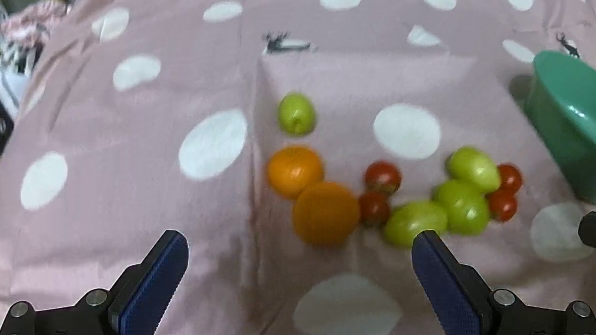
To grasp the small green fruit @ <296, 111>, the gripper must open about 3 cm.
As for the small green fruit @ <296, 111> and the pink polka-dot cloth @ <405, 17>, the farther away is the pink polka-dot cloth.
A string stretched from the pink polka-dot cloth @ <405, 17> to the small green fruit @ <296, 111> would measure 31 cm.
